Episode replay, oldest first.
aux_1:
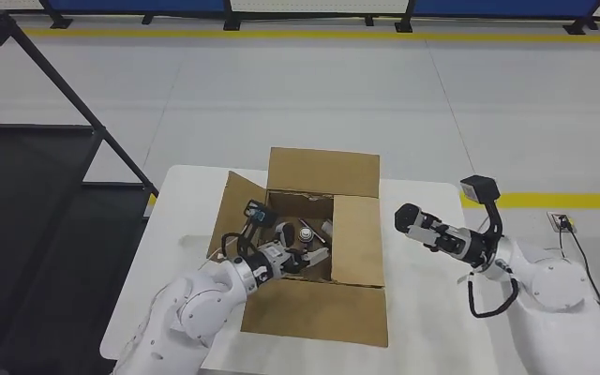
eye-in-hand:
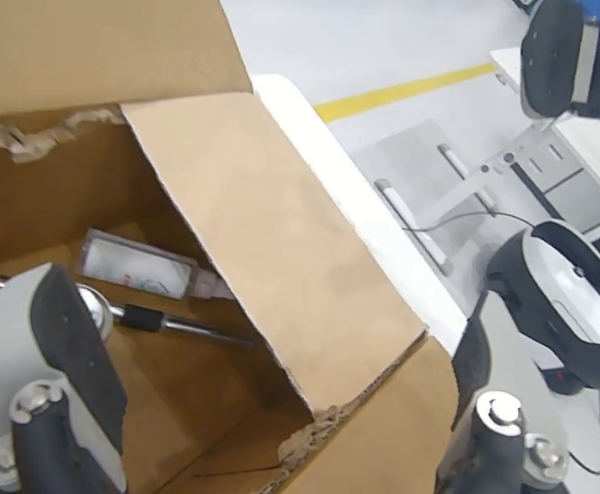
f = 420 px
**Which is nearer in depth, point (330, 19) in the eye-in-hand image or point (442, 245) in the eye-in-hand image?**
point (442, 245) in the eye-in-hand image

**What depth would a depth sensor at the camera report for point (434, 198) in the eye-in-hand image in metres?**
2.01 metres

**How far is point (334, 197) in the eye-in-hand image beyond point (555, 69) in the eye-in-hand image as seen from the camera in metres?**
0.38 metres

